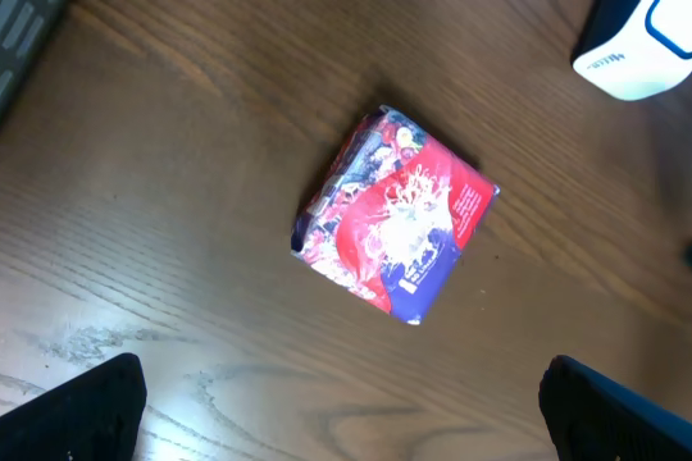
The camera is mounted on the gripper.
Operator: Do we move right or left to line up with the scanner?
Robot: right
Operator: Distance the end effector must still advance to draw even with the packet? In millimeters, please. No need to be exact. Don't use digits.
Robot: two hundred five millimetres
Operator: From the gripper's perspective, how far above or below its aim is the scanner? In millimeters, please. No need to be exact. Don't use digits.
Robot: up fifty-nine millimetres
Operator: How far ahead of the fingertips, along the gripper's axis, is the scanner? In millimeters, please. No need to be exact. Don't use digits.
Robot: three hundred twenty-three millimetres
